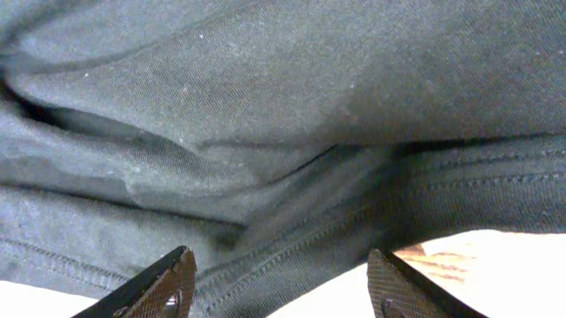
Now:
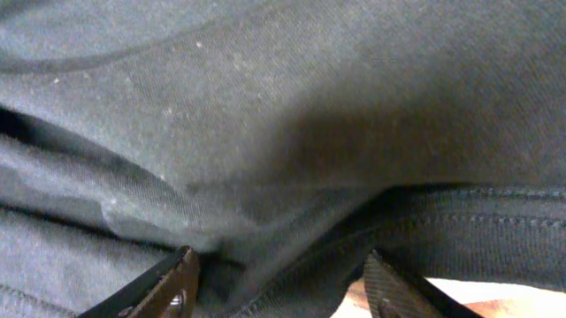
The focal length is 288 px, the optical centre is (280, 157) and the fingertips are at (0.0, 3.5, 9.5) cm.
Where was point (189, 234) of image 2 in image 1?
[200, 197]
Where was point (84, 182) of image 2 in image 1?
[112, 155]
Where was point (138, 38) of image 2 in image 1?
[149, 36]
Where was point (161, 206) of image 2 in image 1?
[177, 171]
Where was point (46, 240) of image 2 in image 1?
[82, 211]
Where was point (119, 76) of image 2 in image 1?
[139, 66]
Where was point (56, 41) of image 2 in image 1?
[79, 45]
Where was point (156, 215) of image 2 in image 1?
[173, 179]
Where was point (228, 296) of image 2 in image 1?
[235, 246]
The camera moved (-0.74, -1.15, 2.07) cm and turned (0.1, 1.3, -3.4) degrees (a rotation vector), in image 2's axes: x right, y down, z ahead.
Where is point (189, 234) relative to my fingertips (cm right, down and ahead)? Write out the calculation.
In image 1: (200, 197)
Lens distortion: small
Without the rotation = (200, 197) rotated by (-0.1, -1.3, 3.4) degrees = (191, 193)
Parallax in y = 193 - 234 = -41 px
Pixels from centre = 193 - 157 = 36 px
Depth = (focal length · move down - pixels from centre · move ahead) / parallax = (288 · (-1.15) - 36 · 2.07) / (-41) = (-331.2 - 74.52) / (-41) = -405.72 / (-41) = 9.9 cm
Right of the camera = (x - centre x) · depth / focal length = (189 - 280) · 9.9 / 288 = -3.1 cm
Down from the camera = (y - centre y) · depth / focal length = (234 - 157) · 9.9 / 288 = 2.6 cm
Offset = (right, down, depth) - fingertips = (-3.1, 2.6, 9.9) - (0.0, 3.5, 9.5) = (-3.1, -0.9, 0.4) cm
Would the fingertips close on that exact spot? maybe
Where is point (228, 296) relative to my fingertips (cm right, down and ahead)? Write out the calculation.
In image 1: (235, 246)
Lens distortion: small
Without the rotation = (235, 246) rotated by (-0.1, -1.3, 3.4) degrees = (223, 244)
Parallax in y = 244 - 296 = -52 px
Pixels from centre = 244 - 157 = 87 px
Depth = (focal length · move down - pixels from centre · move ahead) / parallax = (288 · (-1.15) - 87 · 2.07) / (-52) = (-331.2 - 180.09) / (-52) = -511.29 / (-52) = 9.8 cm
Right of the camera = (x - centre x) · depth / focal length = (228 - 280) · 9.8 / 288 = -1.8 cm
Down from the camera = (y - centre y) · depth / focal length = (296 - 157) · 9.8 / 288 = 4.7 cm
Offset = (right, down, depth) - fingertips = (-1.8, 4.7, 9.8) - (0.0, 3.5, 9.5) = (-1.8, 1.2, 0.3) cm
Would the fingertips close on that exact spot? maybe
